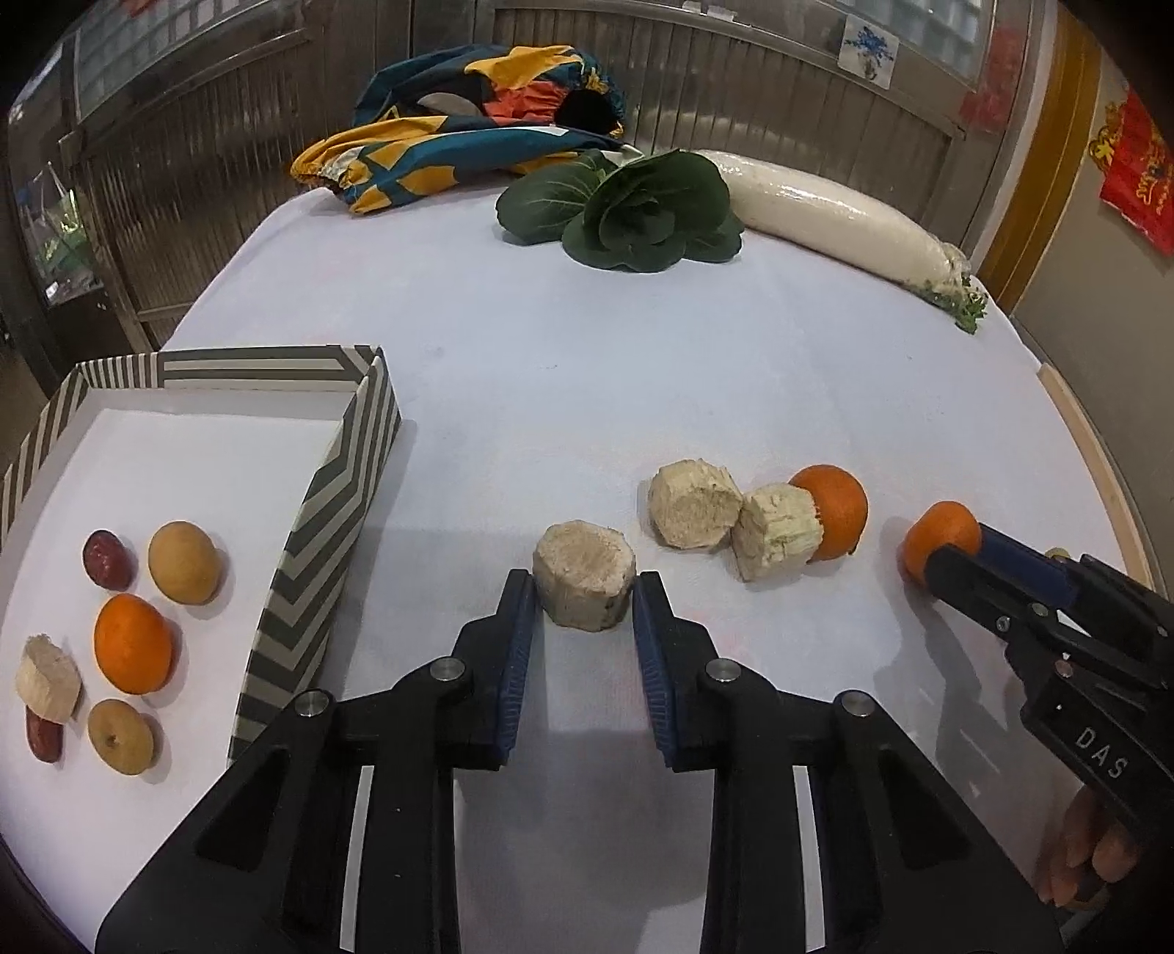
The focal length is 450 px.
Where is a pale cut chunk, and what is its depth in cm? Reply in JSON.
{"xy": [582, 583], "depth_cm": 11.1}
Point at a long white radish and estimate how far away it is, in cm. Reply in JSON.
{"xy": [829, 213], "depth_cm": 28.4}
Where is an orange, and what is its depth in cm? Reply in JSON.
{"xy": [833, 509], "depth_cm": 12.2}
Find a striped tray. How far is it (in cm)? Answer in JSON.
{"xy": [322, 505], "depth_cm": 10.3}
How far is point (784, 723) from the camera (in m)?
0.062
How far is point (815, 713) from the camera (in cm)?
6.8
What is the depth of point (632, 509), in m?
0.149
